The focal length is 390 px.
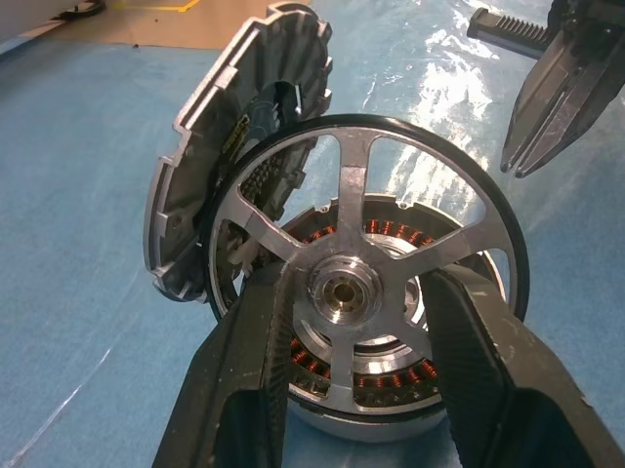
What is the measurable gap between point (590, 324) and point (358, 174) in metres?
0.140

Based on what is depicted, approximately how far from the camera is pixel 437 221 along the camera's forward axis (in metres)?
0.102

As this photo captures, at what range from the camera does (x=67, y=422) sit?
14.8 centimetres

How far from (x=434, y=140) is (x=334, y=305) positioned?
45 millimetres

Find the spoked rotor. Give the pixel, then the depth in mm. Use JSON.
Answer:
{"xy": [354, 184], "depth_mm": 87}

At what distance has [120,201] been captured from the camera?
23.6 centimetres

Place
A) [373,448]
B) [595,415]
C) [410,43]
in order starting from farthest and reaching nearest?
[410,43] → [373,448] → [595,415]

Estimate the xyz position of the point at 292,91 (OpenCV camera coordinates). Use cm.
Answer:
(-0.7, -4.7, 12.2)

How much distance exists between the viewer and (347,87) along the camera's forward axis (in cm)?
31.2

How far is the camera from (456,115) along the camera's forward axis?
0.271m

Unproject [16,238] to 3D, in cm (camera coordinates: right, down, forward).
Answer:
(-17.7, 0.0, 22.1)

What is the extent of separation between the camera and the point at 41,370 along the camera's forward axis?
6.45 inches

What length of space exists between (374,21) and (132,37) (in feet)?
0.911

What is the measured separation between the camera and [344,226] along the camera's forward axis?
8.9 cm

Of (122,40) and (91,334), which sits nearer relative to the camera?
(91,334)

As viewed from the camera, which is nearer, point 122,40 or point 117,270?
point 117,270

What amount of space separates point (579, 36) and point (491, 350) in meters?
0.148

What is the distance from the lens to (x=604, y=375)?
0.147 m
